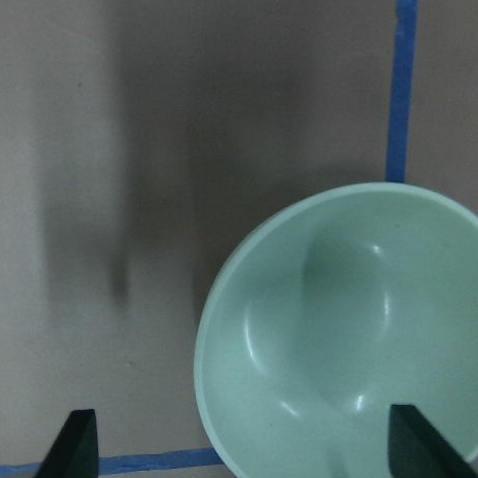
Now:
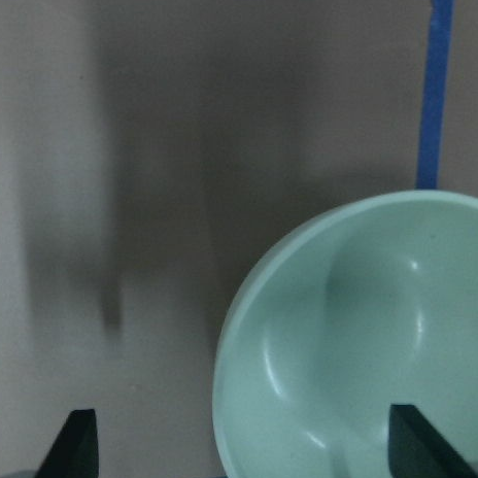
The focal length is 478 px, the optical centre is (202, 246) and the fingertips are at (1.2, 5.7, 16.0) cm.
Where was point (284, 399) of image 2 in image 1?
[264, 374]
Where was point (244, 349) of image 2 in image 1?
[226, 328]
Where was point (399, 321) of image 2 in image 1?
[368, 303]
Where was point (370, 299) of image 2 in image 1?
[342, 281]
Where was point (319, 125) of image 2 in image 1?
[301, 123]
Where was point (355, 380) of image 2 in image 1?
[330, 357]
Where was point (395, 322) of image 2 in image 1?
[365, 304]
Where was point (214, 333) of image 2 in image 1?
[201, 314]
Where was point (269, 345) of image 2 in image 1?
[250, 324]
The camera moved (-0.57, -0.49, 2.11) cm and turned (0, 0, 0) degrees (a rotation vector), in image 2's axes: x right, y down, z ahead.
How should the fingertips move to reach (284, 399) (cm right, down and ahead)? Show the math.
Same point in image 1: (264, 374)
Lens distortion: small
With the camera's turn undone = (264, 374) rotated by (0, 0, 0) degrees = (264, 374)
Shift in y = 374 - 399 = -25 px
Pixels from centre = 374 - 246 = 128 px
Depth = (focal length · move down - pixels from centre · move ahead) / shift = (478 · (-0.49) - 128 · 2.11) / (-25) = (-234.22 - 270.08) / (-25) = -504.3 / (-25) = 20.2 cm
Right of the camera = (x - centre x) · depth / focal length = (284 - 202) · 20.2 / 478 = 3.5 cm
Down from the camera = (y - centre y) · depth / focal length = (399 - 246) · 20.2 / 478 = 6.5 cm
Offset = (right, down, depth) - fingertips = (3.5, 6.5, 20.2) - (1.2, 5.7, 16.0) = (2.3, 0.8, 4.2) cm
Would the fingertips close on that exact spot? no
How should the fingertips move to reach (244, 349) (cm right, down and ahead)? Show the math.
Same point in image 1: (226, 328)
Lens distortion: small
With the camera's turn undone = (226, 328) rotated by (0, 0, 0) degrees = (226, 328)
Shift in y = 328 - 349 = -21 px
Pixels from centre = 328 - 246 = 82 px
Depth = (focal length · move down - pixels from centre · move ahead) / shift = (478 · (-0.49) - 82 · 2.11) / (-21) = (-234.22 - 173.02) / (-21) = -407.24 / (-21) = 19.4 cm
Right of the camera = (x - centre x) · depth / focal length = (244 - 202) · 19.4 / 478 = 1.7 cm
Down from the camera = (y - centre y) · depth / focal length = (349 - 246) · 19.4 / 478 = 4.2 cm
Offset = (right, down, depth) - fingertips = (1.7, 4.2, 19.4) - (1.2, 5.7, 16.0) = (0.5, -1.5, 3.4) cm
Would the fingertips close on that exact spot? no
